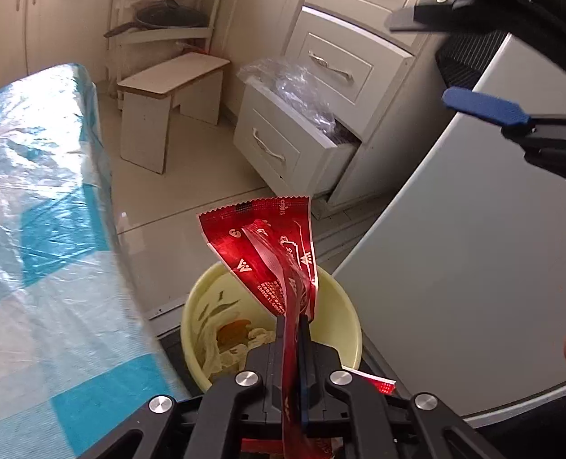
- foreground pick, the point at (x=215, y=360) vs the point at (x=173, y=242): the point at (x=215, y=360)
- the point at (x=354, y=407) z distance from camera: 6.1 cm
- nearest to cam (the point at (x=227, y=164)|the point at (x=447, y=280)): the point at (x=447, y=280)
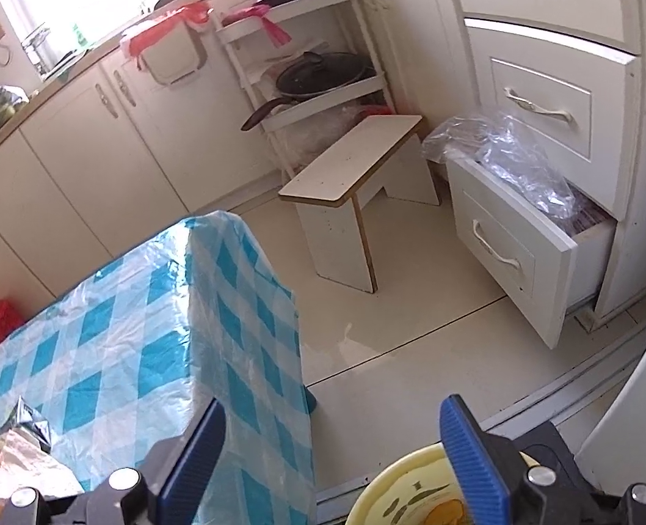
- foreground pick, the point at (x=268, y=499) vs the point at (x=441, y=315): the point at (x=268, y=499)
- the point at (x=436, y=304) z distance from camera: 75.1 cm
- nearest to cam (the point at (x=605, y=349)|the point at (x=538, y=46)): the point at (x=538, y=46)
